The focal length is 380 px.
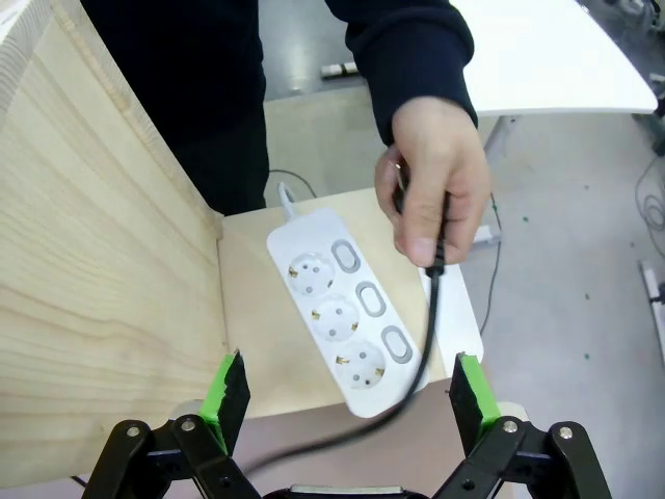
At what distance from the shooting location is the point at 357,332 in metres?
0.29

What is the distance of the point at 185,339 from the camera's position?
9.05 inches

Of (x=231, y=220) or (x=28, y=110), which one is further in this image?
(x=231, y=220)

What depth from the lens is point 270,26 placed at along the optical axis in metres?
1.89

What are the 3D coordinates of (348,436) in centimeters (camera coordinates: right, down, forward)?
(1.5, 17.5, 34.2)

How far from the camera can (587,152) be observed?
1554 mm

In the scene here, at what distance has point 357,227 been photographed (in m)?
0.36

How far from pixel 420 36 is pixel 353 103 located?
1555mm

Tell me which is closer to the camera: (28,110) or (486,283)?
(28,110)

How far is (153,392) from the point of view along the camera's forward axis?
169mm

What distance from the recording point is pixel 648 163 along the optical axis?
1.55 metres

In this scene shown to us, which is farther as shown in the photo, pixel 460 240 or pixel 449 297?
pixel 449 297

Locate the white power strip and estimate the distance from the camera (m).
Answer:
(343,313), 0.296 m

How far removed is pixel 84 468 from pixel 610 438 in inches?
66.76

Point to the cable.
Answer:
[430,334]

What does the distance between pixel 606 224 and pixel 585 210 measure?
129mm

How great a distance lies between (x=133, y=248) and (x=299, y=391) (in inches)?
7.73

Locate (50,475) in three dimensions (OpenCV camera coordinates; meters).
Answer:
(-0.091, 0.070, 0.080)

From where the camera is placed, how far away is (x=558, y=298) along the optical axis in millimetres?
1295
